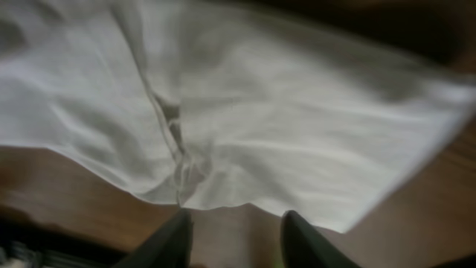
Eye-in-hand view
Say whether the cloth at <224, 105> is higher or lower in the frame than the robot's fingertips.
higher

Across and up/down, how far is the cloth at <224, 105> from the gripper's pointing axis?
0.8 centimetres left, 2.4 centimetres up

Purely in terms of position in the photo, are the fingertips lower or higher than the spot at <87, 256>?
higher

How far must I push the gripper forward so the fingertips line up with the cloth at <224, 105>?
7.2 centimetres

